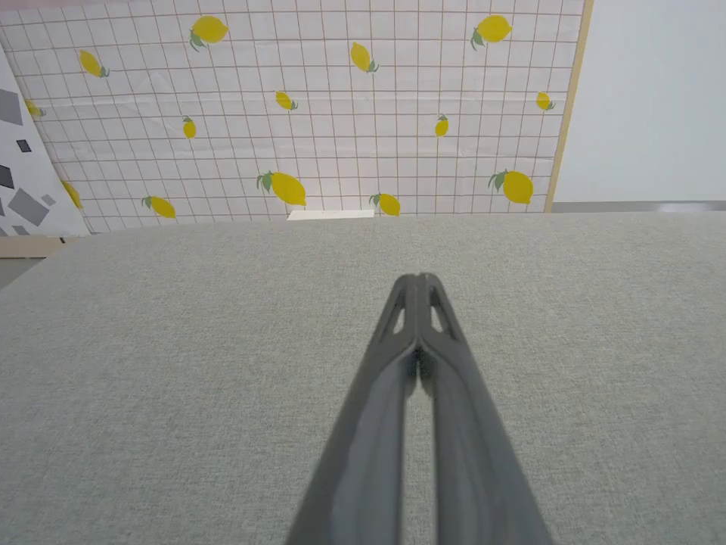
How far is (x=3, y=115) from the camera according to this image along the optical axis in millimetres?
919

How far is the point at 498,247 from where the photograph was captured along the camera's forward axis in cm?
36.7

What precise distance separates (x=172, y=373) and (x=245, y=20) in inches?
30.65

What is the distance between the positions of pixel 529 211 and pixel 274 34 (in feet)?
2.43

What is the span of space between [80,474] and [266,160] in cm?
82.5

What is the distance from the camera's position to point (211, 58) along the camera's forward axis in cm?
81.3

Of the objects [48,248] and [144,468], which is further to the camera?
[48,248]

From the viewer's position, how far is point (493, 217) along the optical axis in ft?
1.46

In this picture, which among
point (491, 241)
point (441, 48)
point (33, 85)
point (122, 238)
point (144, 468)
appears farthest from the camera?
point (33, 85)

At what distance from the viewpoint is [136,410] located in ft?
0.82

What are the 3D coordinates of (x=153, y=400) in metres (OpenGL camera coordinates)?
(-0.135, -0.083, -0.255)

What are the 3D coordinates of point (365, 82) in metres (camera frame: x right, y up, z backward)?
(0.006, 0.425, -0.812)

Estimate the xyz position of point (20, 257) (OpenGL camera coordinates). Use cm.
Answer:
(-102.3, 4.5, -117.9)

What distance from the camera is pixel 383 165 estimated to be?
91.8cm

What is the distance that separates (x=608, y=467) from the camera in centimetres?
18.6

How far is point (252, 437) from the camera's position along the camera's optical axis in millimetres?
227

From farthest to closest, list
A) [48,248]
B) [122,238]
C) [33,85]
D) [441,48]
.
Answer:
1. [48,248]
2. [33,85]
3. [441,48]
4. [122,238]

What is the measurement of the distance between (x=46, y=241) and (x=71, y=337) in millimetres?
1087

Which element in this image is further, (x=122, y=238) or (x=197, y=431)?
(x=122, y=238)

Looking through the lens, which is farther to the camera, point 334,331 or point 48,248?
point 48,248

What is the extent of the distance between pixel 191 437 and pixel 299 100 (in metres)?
0.79

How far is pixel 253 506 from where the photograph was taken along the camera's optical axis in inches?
7.76

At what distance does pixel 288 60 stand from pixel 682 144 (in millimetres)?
1120
